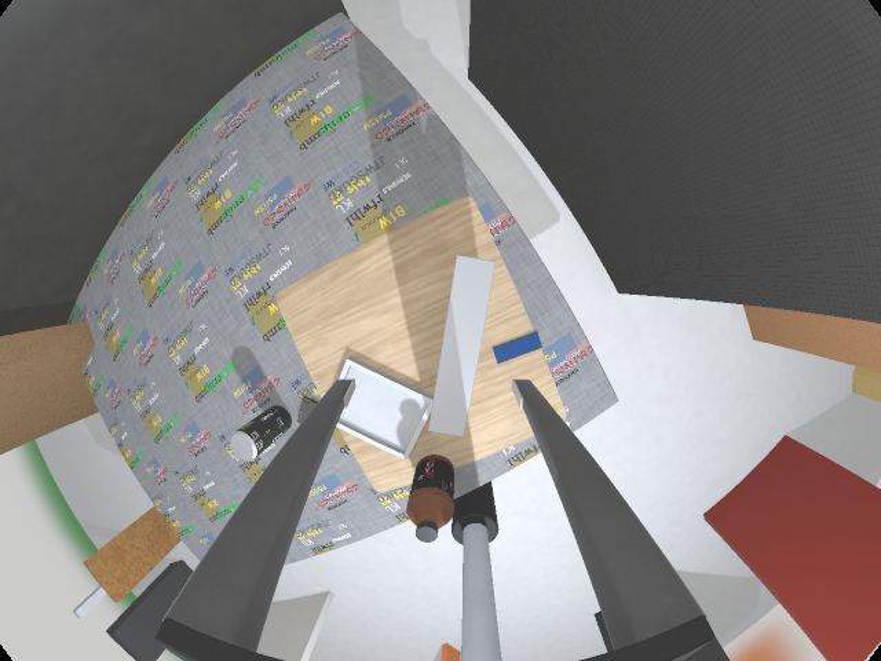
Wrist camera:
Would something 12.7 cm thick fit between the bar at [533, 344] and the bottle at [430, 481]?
Yes
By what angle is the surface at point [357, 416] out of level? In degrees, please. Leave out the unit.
0
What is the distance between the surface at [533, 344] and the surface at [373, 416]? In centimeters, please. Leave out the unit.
28.8
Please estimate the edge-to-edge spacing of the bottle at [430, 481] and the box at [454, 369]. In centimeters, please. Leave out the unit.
14.6
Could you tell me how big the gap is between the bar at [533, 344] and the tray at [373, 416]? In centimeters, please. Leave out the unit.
11.3
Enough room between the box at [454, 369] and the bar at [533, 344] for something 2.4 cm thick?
Yes
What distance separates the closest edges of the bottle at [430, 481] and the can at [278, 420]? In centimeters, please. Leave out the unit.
24.2
